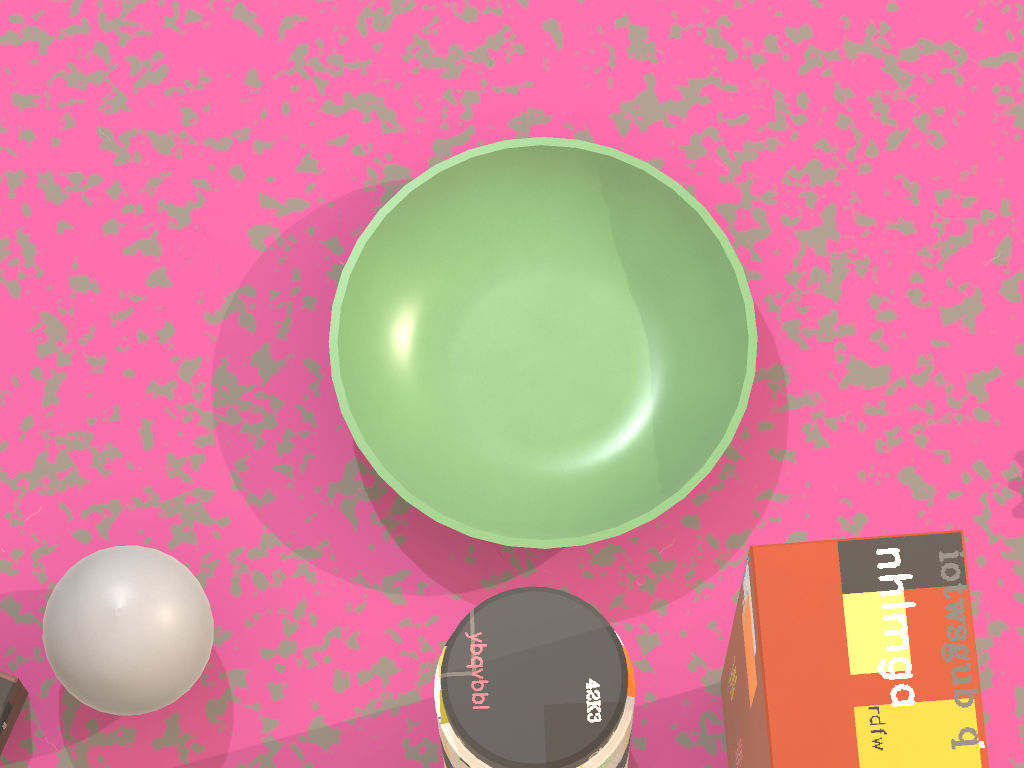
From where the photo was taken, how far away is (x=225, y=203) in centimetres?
137.0

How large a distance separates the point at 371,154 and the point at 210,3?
81 mm

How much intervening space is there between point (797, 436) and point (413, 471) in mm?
134

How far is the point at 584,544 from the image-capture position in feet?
4.285

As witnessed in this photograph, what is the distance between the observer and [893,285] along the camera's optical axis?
4.462ft

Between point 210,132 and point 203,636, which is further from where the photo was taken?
point 210,132

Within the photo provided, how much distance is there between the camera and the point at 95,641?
127.4 centimetres

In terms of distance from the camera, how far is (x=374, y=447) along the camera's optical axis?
4.326 feet

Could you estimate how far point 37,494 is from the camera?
134.3 cm

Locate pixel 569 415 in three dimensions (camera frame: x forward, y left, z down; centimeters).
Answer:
(134.4, -2.0, 1.1)

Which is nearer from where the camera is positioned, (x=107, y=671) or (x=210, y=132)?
(x=107, y=671)

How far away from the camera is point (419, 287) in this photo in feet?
4.436

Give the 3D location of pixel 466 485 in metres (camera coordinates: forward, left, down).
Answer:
(1.331, 0.016, 0.035)

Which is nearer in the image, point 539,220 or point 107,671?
point 107,671

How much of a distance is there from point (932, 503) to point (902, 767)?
242 mm

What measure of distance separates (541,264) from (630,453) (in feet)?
0.246

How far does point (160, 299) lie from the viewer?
4.465ft
